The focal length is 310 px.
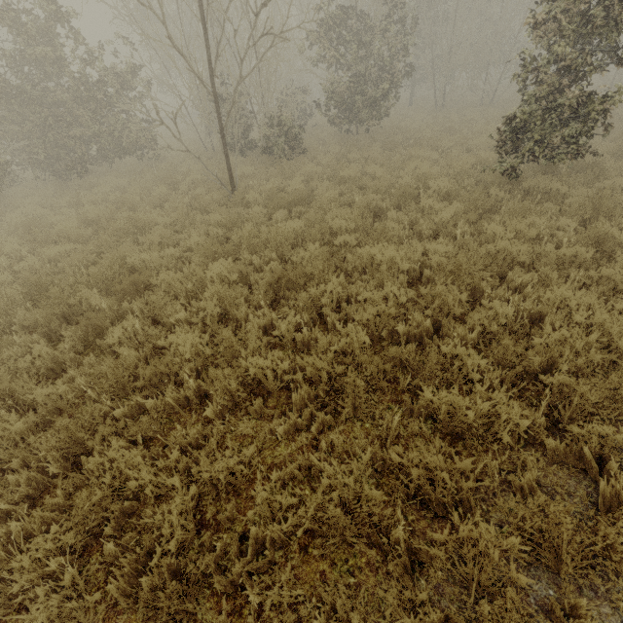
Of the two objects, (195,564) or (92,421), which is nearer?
(195,564)

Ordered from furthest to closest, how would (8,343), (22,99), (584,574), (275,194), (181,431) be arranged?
1. (22,99)
2. (275,194)
3. (8,343)
4. (181,431)
5. (584,574)

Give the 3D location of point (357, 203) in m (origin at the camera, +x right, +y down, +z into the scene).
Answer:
(1.19, -2.77, 8.02)

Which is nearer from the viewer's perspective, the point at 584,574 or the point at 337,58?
the point at 584,574

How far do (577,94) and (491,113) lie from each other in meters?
12.9

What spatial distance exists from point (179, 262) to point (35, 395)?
3.53 meters

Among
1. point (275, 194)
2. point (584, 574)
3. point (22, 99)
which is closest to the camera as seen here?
point (584, 574)

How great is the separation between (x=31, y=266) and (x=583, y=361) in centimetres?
1015

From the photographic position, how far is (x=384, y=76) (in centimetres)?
1281

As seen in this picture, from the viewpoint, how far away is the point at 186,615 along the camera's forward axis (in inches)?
90.7

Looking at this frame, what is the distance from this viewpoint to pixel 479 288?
5047 mm

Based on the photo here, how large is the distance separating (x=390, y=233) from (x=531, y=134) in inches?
173

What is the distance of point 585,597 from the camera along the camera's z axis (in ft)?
7.11

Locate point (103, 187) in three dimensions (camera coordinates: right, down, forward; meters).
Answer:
(-7.69, -4.59, 11.53)

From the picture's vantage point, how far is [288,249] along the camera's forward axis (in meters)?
6.45

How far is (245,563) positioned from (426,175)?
9.21 m

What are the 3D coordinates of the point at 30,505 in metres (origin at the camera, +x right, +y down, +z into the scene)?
(-2.87, 1.99, 3.19)

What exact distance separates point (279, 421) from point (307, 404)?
0.38 metres

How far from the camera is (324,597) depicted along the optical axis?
2.30 metres

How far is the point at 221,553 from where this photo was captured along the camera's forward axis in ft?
8.71

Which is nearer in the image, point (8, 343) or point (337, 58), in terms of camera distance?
point (8, 343)

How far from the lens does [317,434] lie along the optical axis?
3.47 m

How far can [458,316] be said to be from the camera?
4.86m
